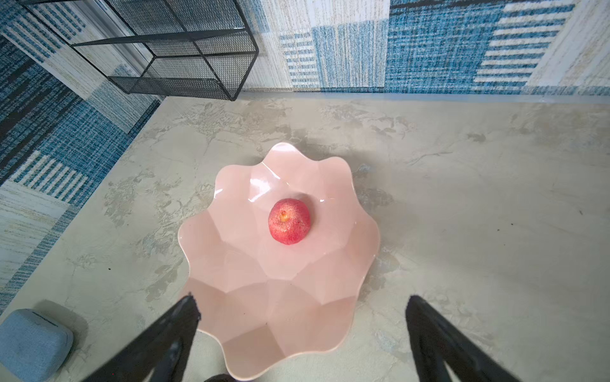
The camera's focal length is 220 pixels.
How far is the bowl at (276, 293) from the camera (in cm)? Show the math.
Actual span ≈ 24.2 cm
Opposite edges: (239, 165), (320, 352)
Span in pixels = √((320 - 239)² + (352 - 165)²) = 204 px
Distance = focal length · actual span / span in pixels = 220 · 24.2 / 204 = 26.1 cm
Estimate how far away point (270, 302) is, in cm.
26.6
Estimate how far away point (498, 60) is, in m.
0.322
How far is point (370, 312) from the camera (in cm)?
24.6
